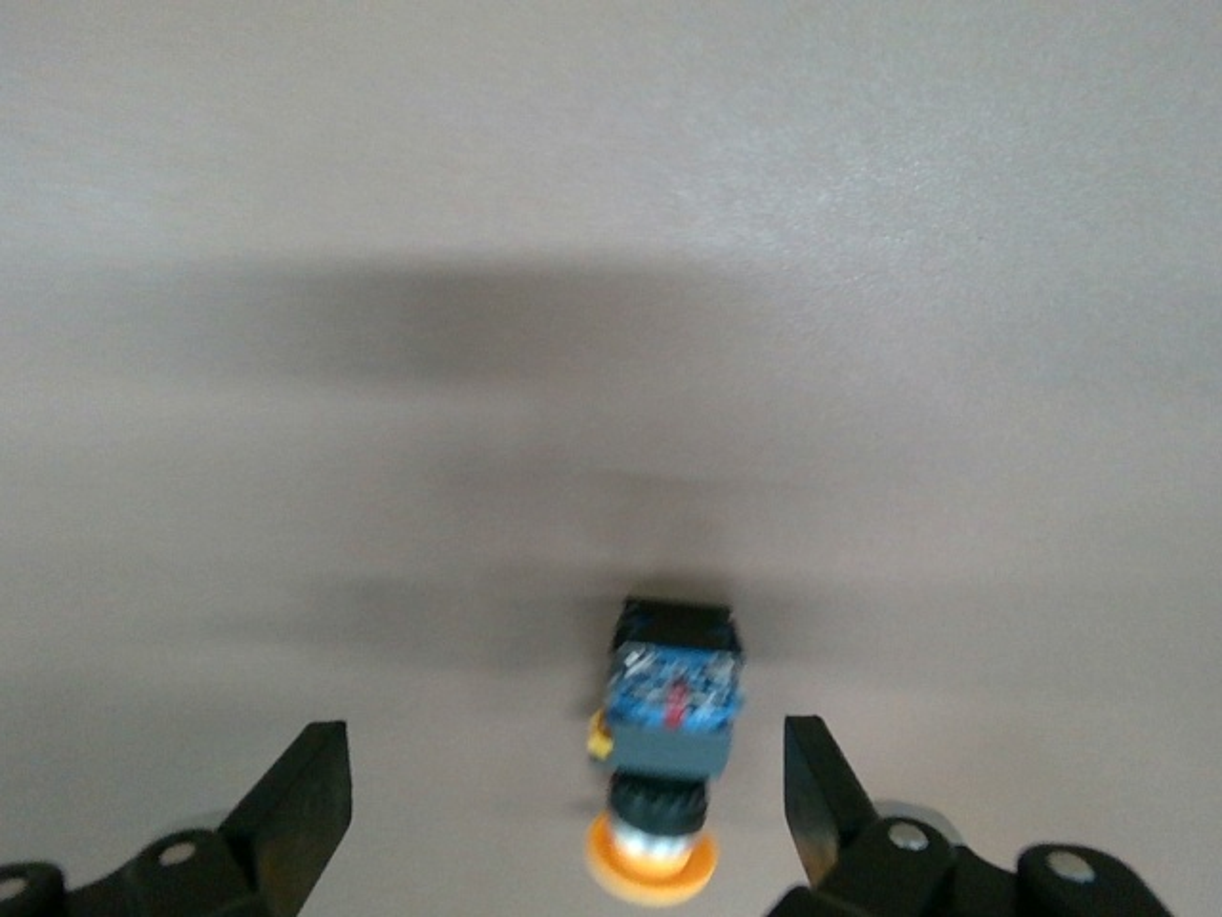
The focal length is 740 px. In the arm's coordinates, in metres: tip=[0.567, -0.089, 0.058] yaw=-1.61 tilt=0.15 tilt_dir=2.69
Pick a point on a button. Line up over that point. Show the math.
Button: pixel (665, 738)
Spot straight below the gripper: (588, 617)
Error right in the image ≈ 0.023 m
Error up in the image ≈ -0.018 m
Image right, in the arm's axes = (cos(yaw), sin(yaw)) = (cos(-1.61), sin(-1.61)) = (-0.039, -0.999)
Image up, in the arm's axes = (-sin(yaw), cos(yaw)) = (0.999, -0.039)
Move = error right * image right + error up * image up = 0.023 * (-0.039, -0.999) + (-0.018) * (0.999, -0.039) = (-0.019, -0.022) m
New position = tip + move = (0.567, -0.089) + (-0.019, -0.022) = (0.548, -0.111) m
Length of the move = sqrt((-0.019)^2 + (-0.022)^2) = 0.029 m
Lined up to begin with (within 0.02 m)? 0.029 >= 0.02, so no
